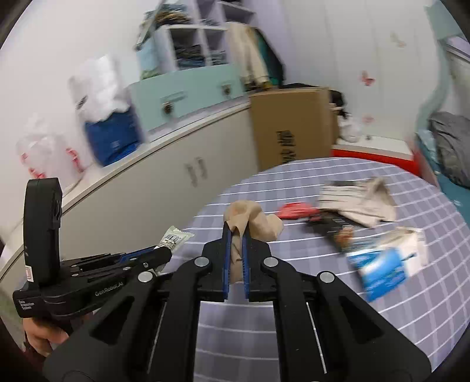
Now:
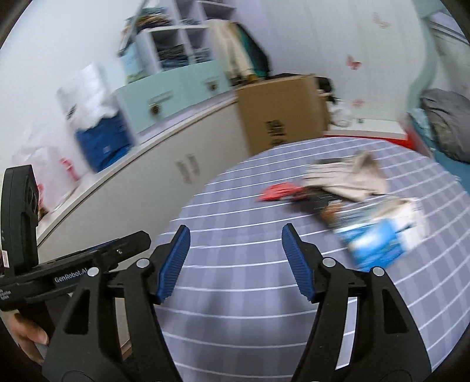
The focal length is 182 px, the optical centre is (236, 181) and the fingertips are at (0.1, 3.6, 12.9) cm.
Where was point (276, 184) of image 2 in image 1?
[291, 203]
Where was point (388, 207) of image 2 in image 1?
[395, 236]
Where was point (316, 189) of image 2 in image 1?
[330, 212]
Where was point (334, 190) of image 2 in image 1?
[347, 214]
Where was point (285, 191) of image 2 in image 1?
[301, 211]
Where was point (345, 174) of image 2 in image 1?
[358, 199]
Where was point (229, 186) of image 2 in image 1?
[244, 199]
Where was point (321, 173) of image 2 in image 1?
[336, 196]
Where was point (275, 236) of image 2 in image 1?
[290, 256]
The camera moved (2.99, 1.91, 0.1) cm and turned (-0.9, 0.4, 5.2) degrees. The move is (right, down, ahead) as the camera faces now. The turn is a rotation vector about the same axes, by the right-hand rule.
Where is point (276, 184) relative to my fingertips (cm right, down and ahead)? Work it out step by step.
Match in image 1: (291, 203)
Lens distortion: too large to triangulate
Depth by eye: about 30.9 cm
Right of the camera: about 7.0 cm
Down from the camera: about 0.6 cm
From the fingertips = (right, down, depth) - fingertips = (7.0, 0.6, 30.9) - (0.1, 3.6, 12.9) = (6.9, -3.0, 18.0) cm
Between the fingers? no
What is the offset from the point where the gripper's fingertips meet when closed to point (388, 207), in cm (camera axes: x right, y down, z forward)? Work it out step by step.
Match in image 1: (395, 236)
Lens distortion: too large to triangulate
Depth by eye: about 16.3 cm
Right of the camera: about 18.7 cm
Down from the camera: about 3.3 cm
From the fingertips = (right, down, depth) - fingertips = (18.7, 3.3, 16.3) - (0.1, 3.6, 12.9) = (18.6, -0.3, 3.4) cm
Between the fingers? no
